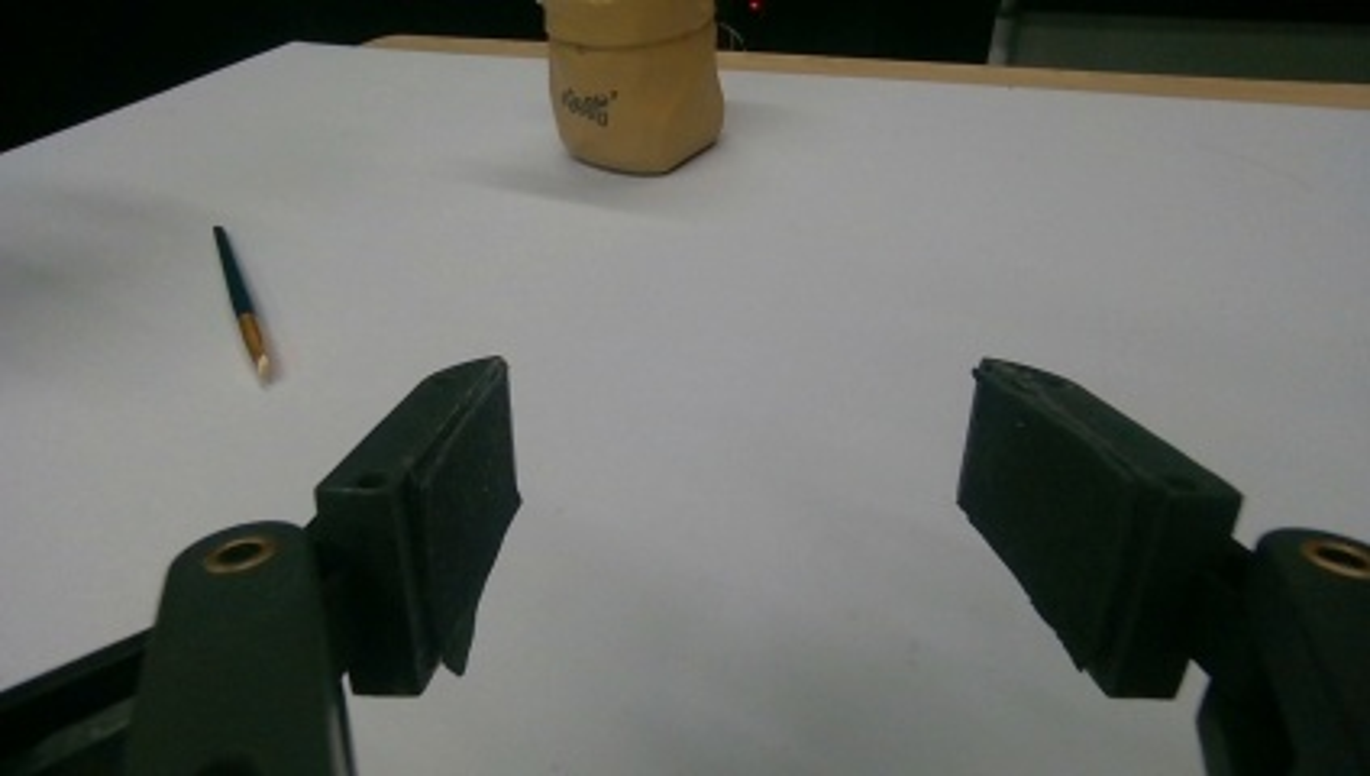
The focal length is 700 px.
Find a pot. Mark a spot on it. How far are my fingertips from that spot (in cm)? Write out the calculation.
Where the fingertips would meet: at (739, 428), depth: about 11.2 cm
Pot: at (638, 98), depth: about 30.5 cm
Forward = object depth - fingertip depth = 30.5 - 11.2 = 19.3 cm
Right of the fingertips: about -2.9 cm
Down from the fingertips: about -13.2 cm
Distance = sqrt(forward^2 + right^2 + down^2) = sqrt(19.3^2 + (-2.9)^2 + (-13.2)^2) = 23.6 cm
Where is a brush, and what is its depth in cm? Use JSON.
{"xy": [243, 299], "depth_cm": 28.1}
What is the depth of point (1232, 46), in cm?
130.3
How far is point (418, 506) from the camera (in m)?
0.07
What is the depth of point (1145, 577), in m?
0.07
